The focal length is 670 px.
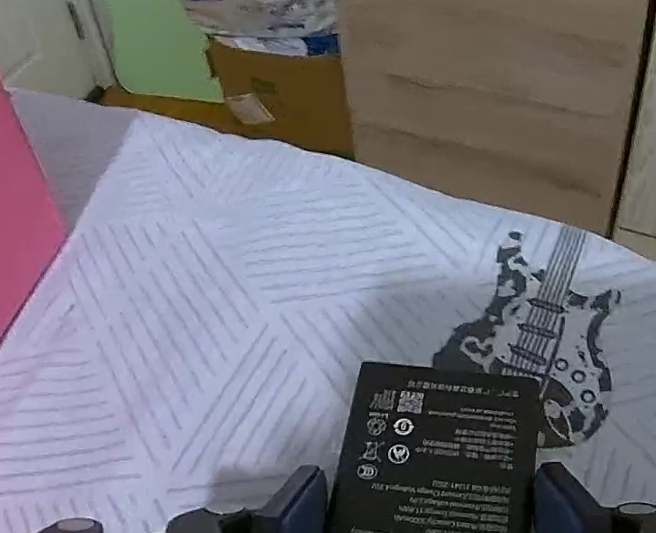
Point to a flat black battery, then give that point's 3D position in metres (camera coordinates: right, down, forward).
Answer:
[434,472], at (0.020, 0.040, 0.126)

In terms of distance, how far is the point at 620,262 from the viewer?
0.653ft

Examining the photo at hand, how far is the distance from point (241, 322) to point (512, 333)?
79 millimetres

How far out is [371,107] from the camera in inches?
42.40

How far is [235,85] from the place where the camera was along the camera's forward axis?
52.45 inches

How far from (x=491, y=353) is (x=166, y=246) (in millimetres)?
115

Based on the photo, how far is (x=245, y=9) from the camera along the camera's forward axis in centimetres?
115.8

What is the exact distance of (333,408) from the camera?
0.585ft

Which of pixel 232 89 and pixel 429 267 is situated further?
pixel 232 89

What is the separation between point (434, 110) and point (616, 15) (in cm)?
33.2

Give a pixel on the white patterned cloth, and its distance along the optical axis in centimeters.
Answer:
[215, 317], 20.6 centimeters

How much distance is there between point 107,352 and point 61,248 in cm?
4.9

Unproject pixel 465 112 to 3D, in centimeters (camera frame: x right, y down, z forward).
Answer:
(20.2, -23.5, 100.0)

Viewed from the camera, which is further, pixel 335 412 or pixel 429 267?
pixel 429 267

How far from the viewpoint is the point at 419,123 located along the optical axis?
105.6 centimetres

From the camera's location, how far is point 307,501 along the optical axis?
0.380 feet

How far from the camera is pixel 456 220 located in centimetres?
22.0

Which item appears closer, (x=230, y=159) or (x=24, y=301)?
(x=24, y=301)

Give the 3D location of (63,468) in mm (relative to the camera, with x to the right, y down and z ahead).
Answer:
(-76, 55, 176)
